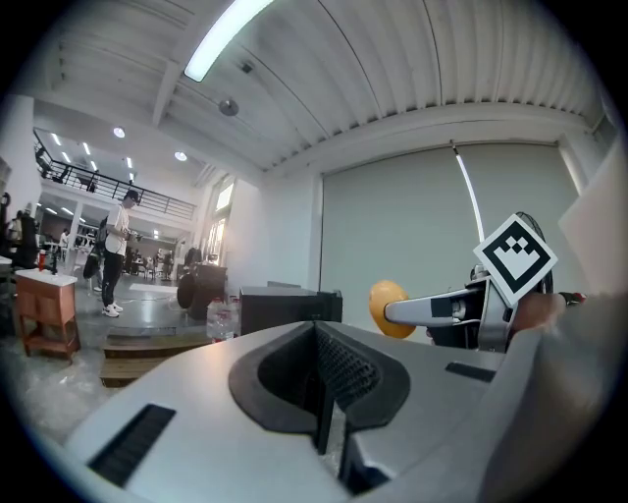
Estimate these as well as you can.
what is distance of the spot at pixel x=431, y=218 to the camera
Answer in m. 1.370 meters
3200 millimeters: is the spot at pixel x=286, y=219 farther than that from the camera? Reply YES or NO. NO
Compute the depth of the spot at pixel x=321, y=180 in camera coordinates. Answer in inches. 88.6 inches
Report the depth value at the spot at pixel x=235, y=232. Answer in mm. 3156 millimeters
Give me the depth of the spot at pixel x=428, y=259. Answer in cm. 133.7 centimeters
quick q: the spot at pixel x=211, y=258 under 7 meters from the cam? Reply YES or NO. YES
